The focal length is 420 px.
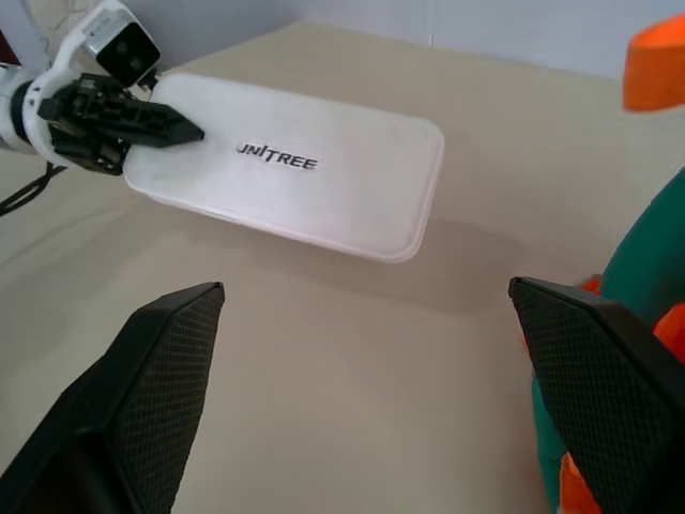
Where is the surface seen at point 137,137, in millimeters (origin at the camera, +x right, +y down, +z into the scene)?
(-135, -81, 284)

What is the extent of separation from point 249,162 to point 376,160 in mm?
86

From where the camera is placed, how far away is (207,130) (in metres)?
0.298

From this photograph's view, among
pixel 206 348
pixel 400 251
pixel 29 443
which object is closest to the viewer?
pixel 29 443

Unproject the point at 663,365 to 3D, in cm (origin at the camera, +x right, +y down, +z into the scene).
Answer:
(4.8, 1.6, 6.1)

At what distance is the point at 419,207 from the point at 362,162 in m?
0.050

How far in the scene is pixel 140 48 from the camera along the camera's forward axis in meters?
0.305

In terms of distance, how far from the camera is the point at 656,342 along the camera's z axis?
66 millimetres

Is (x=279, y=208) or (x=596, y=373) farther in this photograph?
(x=279, y=208)

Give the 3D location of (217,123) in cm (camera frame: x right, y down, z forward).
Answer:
(-8.5, -9.5, 30.0)

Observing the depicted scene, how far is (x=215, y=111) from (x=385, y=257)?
163mm

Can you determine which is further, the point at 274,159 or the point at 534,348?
the point at 274,159

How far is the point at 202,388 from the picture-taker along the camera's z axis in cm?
8.6

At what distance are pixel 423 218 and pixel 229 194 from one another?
12.9 centimetres

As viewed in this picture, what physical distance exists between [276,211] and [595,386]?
0.746ft

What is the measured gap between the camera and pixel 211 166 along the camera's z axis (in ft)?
0.951

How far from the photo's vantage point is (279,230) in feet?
0.896

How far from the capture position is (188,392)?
7.8cm

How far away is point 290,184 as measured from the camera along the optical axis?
0.282 m

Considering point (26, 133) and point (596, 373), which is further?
point (26, 133)

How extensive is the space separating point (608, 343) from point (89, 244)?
0.409m

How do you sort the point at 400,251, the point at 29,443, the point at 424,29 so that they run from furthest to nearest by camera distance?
1. the point at 424,29
2. the point at 400,251
3. the point at 29,443

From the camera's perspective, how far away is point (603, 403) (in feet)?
0.224
